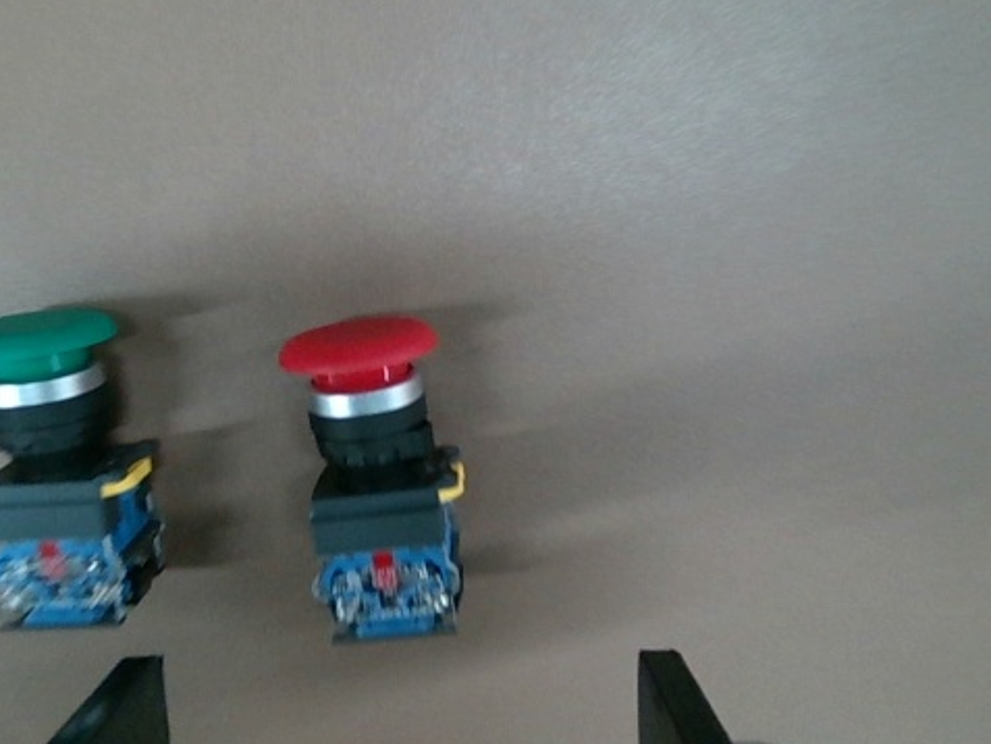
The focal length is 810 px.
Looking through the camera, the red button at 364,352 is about 0.19 m away.
